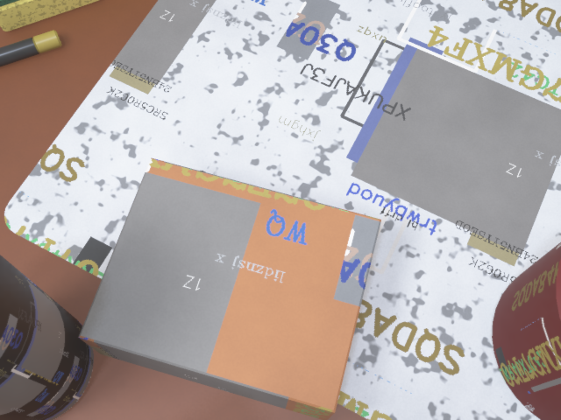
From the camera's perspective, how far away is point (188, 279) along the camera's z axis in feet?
0.899

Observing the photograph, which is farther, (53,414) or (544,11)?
(544,11)

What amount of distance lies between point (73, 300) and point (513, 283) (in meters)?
0.206

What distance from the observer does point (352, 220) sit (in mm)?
286

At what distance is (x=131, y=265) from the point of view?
0.905 feet

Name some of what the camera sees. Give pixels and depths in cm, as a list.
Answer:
- box (235,288): 27.3 cm

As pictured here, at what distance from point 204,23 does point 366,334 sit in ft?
0.646

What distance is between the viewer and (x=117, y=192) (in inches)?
13.09

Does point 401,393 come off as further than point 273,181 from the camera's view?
No

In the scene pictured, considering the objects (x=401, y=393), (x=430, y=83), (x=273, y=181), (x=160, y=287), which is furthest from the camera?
(x=430, y=83)

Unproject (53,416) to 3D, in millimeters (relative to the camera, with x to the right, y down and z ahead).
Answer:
(-97, 88, 280)

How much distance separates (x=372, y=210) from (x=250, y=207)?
75 mm

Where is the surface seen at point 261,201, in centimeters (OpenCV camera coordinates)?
(-0.8, -0.4, 28.8)

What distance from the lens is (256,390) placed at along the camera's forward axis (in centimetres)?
26.1

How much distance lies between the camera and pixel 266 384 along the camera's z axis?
0.258 m

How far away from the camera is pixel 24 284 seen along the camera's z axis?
220mm

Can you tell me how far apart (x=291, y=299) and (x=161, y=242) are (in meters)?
0.061

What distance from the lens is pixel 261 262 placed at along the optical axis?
10.93 inches
